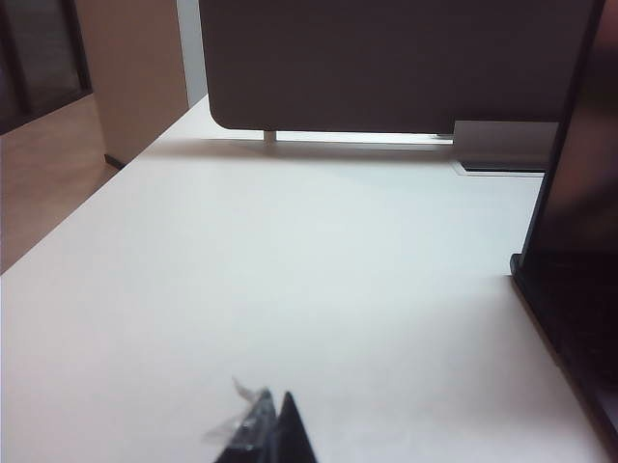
Checking: how far is the spot at pixel column 33, row 146 from my camera right now, in meters? Leave out the unit. 3.360
Which sits further from the lens, the spot at pixel column 437, row 367 or the spot at pixel column 435, row 191? spot at pixel column 435, row 191
Depth order question: does the spot at pixel column 463, row 61 come after the spot at pixel column 421, row 294 going away from the camera? Reply YES or NO. YES
The spot at pixel column 489, row 330 — depth, in meters? Leave out the unit. 0.356
What is the depth value of the spot at pixel column 593, row 276, in meters? Leave out the unit. 0.383
Checking: how far is the spot at pixel column 463, row 61 from the spot at pixel column 435, row 191, in meters? Leave out the unit. 0.238
